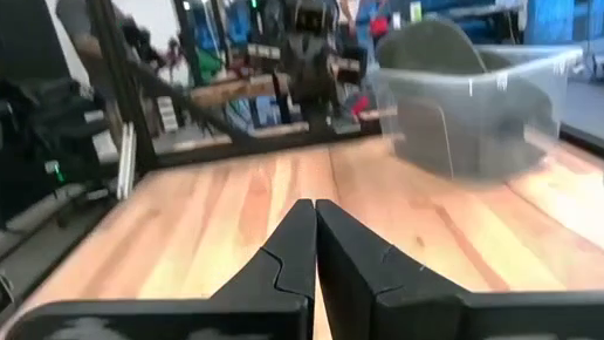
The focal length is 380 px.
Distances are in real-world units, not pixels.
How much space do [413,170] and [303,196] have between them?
0.17 metres

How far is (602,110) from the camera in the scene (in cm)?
322.2

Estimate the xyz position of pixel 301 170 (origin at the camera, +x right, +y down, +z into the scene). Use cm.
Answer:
(-0.2, 0.0, 66.5)

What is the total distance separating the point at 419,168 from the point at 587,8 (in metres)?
5.21

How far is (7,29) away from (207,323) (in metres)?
3.60

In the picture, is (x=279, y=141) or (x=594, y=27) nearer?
(x=279, y=141)

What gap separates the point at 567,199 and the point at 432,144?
0.17 meters

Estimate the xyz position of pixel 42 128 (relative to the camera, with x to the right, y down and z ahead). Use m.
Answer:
(-0.547, -0.088, 0.769)

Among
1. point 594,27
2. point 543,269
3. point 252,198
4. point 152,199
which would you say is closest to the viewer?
point 543,269

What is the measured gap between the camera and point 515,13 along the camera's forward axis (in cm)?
455.3

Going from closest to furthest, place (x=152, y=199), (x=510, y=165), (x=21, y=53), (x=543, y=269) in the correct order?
(x=543, y=269)
(x=510, y=165)
(x=152, y=199)
(x=21, y=53)

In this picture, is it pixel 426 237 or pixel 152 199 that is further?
pixel 152 199

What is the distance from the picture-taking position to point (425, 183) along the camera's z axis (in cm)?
54.2

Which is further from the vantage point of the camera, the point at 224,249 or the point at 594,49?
the point at 594,49

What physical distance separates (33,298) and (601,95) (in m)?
4.48

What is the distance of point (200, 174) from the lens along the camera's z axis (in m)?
0.73

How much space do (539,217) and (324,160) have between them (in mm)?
349

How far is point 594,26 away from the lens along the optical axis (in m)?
4.42

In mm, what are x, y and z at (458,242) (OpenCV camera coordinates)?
(163, 75, 408)

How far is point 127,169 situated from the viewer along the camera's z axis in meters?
0.71

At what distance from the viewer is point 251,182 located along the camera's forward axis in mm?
650

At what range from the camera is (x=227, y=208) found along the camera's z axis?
570 mm

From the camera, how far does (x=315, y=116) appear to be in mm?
761
